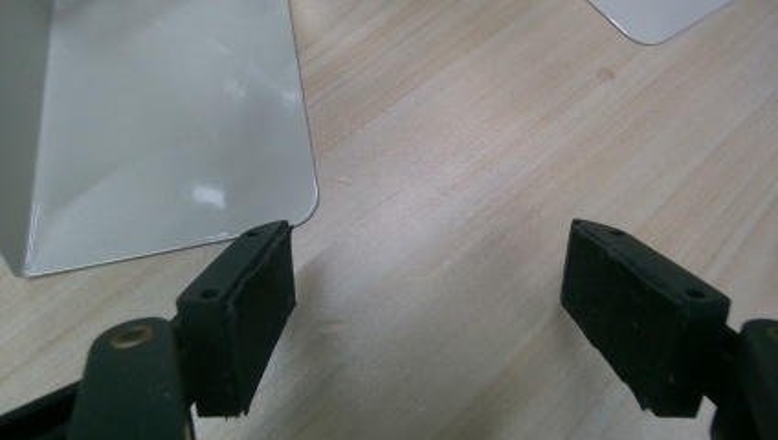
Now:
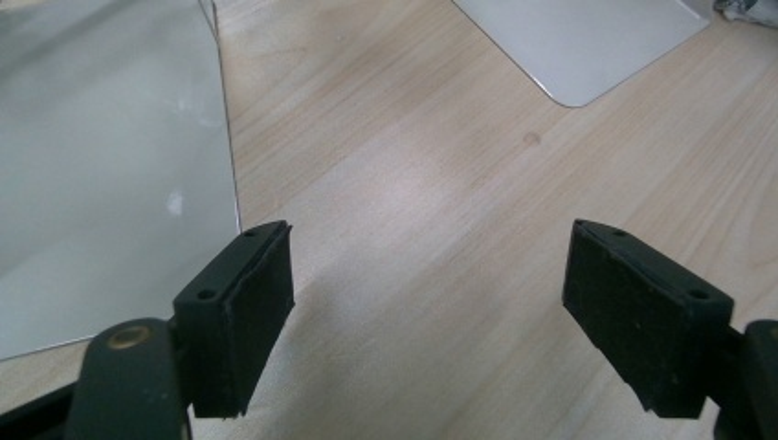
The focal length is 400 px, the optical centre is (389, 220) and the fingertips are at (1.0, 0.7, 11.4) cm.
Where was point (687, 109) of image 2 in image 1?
[773, 47]
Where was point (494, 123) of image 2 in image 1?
[567, 58]
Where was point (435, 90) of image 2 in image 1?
[505, 26]
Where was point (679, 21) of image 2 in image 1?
out of view
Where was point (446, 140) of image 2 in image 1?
[518, 73]
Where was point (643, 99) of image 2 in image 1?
[724, 38]
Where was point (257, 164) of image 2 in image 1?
[328, 92]
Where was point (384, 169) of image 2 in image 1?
[454, 101]
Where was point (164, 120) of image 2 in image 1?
[232, 53]
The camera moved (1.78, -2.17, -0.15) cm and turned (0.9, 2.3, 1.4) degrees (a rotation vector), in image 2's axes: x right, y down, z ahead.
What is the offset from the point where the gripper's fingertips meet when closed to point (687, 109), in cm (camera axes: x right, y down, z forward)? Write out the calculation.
Match in image 1: (773, 47)
Lens distortion: small
Corrected for the turn = (773, 47) rotated by (-0.9, -2.3, -1.4) degrees = (737, 52)
Disparity in y = 52 - 109 = -57 px
Pixels from centre = 52 - 220 = -168 px
Depth = (focal length · move down - pixels from centre · move ahead) / disparity = (400 · (-2.17) - (-168) · (-0.15)) / (-57) = (-868 - 25.2) / (-57) = -893.2 / (-57) = 15.7 cm
Right of the camera = (x - centre x) · depth / focal length = (687 - 389) · 15.7 / 400 = 11.7 cm
Down from the camera = (y - centre y) · depth / focal length = (109 - 220) · 15.7 / 400 = -4.4 cm
From the fingertips = (right, down, depth) - fingertips = (11.7, -4.4, 15.7) - (1.0, 0.7, 11.4) = (10.7, -5.1, 4.3) cm
Between the fingers? no
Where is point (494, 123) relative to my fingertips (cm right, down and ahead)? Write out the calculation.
Match in image 1: (567, 58)
Lens distortion: small
Corrected for the turn = (567, 58) rotated by (-0.9, -2.3, -1.4) degrees = (543, 64)
Disparity in y = 64 - 123 = -59 px
Pixels from centre = 64 - 220 = -156 px
Depth = (focal length · move down - pixels from centre · move ahead) / disparity = (400 · (-2.17) - (-156) · (-0.15)) / (-59) = (-868 - 23.4) / (-59) = -891.4 / (-59) = 15.1 cm
Right of the camera = (x - centre x) · depth / focal length = (494 - 389) · 15.1 / 400 = 4.0 cm
Down from the camera = (y - centre y) · depth / focal length = (123 - 220) · 15.1 / 400 = -3.7 cm
From the fingertips = (right, down, depth) - fingertips = (4.0, -3.7, 15.1) - (1.0, 0.7, 11.4) = (3.0, -4.4, 3.7) cm
Between the fingers? no
